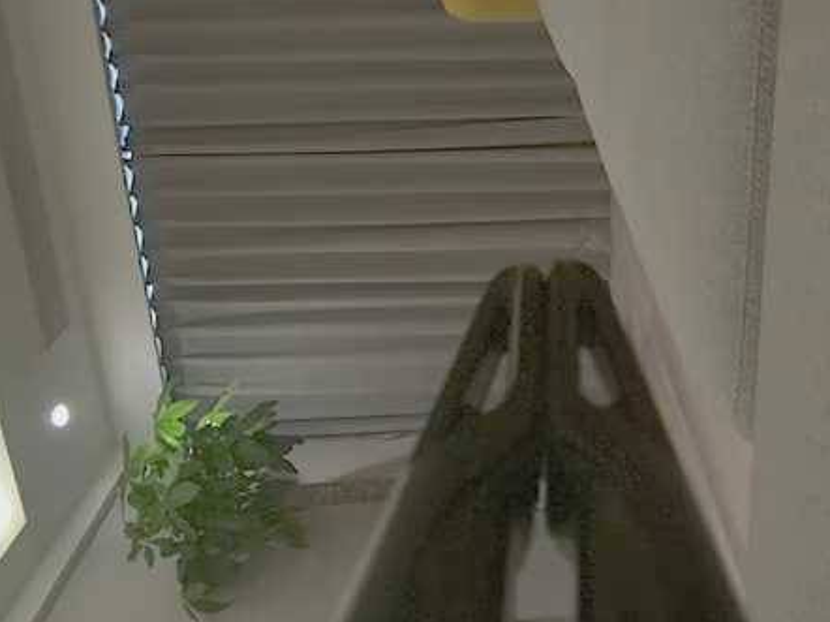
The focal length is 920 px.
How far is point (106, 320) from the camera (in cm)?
401.7
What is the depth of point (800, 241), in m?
0.341
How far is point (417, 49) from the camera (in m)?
3.747
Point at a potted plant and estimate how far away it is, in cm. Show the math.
Location: (209, 493)
Edges: (202, 407), (221, 609)
Size in pixels = sqrt((221 - 202)^2 + (609 - 407)^2) = 203 px
Real size ≈ 74.7 cm
Distance from the camera = focal length * real size / size in pixels = 920 * 74.7 / 203 = 338.5 cm
